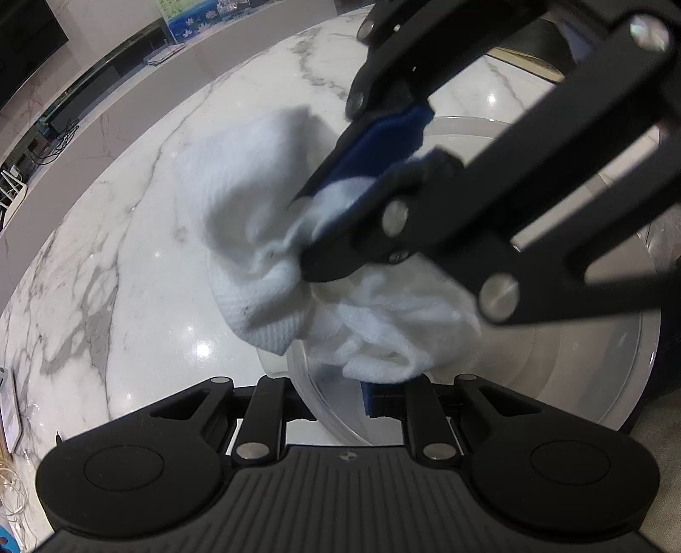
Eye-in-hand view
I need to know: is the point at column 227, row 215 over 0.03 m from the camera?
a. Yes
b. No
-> a.
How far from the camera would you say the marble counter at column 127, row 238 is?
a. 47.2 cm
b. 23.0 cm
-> b.
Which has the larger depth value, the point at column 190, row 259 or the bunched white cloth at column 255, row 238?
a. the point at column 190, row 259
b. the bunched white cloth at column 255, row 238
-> a.
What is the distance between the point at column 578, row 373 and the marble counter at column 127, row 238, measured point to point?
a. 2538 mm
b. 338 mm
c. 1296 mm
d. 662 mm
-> b.
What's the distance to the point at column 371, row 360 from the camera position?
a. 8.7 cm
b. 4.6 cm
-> a.
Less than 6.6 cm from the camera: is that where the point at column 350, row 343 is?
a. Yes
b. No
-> b.
